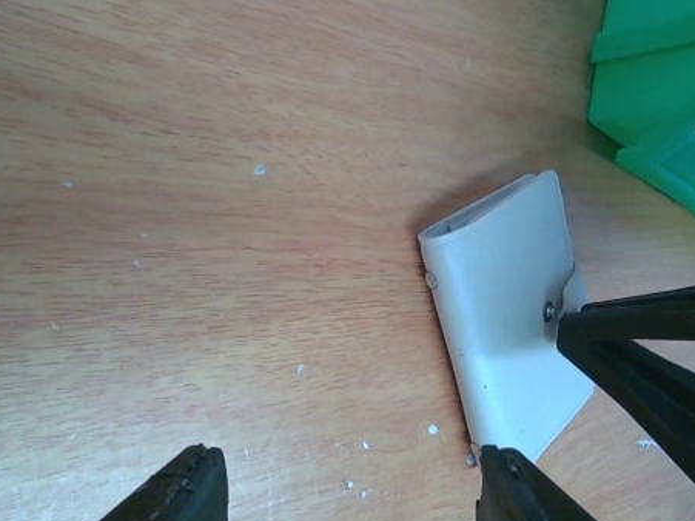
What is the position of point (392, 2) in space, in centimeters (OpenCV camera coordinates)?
(1.5, -8.6, 20.2)

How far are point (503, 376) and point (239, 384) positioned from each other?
0.104m

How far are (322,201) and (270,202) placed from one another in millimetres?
19

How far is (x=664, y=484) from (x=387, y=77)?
31.6 cm

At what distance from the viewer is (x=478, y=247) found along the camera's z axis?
0.210 m

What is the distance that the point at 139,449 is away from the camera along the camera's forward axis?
15.3cm

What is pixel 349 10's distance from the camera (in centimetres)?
19.0

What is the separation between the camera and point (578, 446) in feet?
0.972

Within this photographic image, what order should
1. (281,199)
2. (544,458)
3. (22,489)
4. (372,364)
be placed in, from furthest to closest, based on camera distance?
(544,458), (372,364), (281,199), (22,489)

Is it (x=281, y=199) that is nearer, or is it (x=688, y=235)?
(x=281, y=199)

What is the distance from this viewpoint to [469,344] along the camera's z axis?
0.706 ft

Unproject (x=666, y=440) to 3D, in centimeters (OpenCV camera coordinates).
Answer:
(10.2, 5.7, 19.0)

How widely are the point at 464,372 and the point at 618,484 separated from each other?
0.564 ft

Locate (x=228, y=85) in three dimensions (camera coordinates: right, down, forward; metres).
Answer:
(-0.032, -0.048, 0.165)

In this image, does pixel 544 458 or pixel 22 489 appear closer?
pixel 22 489

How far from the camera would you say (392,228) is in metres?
0.207

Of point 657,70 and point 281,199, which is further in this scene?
point 657,70

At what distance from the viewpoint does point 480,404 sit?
0.728 ft

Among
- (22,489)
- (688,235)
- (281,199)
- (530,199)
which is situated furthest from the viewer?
(688,235)

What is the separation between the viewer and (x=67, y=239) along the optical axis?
0.459 ft

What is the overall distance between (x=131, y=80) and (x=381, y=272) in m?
0.098

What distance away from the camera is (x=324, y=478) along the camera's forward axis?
19.3 centimetres

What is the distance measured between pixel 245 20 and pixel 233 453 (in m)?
0.122
